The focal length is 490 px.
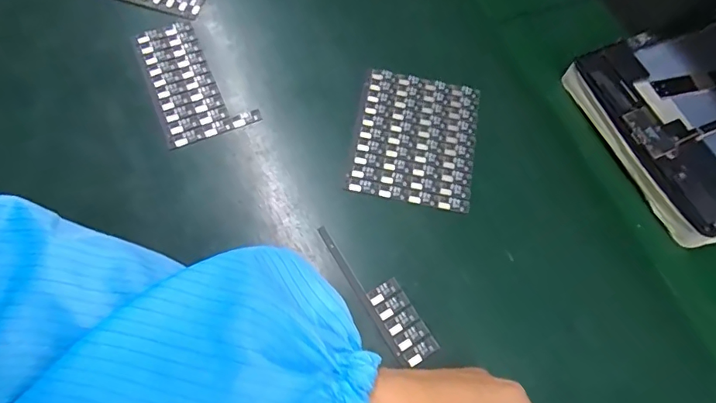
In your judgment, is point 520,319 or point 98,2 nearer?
point 520,319

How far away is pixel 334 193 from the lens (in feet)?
1.044

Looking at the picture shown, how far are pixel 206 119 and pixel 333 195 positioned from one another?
0.331 feet

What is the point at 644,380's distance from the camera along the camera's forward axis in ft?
0.955

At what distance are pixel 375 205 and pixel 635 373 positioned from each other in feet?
0.610

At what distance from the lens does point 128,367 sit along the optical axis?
0.192 metres

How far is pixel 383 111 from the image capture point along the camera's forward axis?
345 mm

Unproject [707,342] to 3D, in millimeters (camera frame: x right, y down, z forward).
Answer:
(220, 89, 308)

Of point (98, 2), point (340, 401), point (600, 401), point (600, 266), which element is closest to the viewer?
point (340, 401)

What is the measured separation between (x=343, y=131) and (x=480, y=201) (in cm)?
10.4

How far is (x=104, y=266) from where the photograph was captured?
216 mm

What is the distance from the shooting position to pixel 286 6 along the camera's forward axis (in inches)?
15.03

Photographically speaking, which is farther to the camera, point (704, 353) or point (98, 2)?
point (98, 2)

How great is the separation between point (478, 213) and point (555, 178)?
2.61 inches

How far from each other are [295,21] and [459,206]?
0.193m

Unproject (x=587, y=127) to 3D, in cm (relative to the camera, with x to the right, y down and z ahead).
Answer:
(17.3, -5.6, 36.7)

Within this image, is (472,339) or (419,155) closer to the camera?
(472,339)

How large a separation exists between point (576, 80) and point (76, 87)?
0.361 m

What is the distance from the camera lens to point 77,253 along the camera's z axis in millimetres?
215

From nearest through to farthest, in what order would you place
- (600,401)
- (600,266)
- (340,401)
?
1. (340,401)
2. (600,401)
3. (600,266)

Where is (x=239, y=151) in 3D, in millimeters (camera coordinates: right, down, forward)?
(-79, -33, 325)

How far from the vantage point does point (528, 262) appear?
0.311m

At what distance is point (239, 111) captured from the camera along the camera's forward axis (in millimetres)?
335
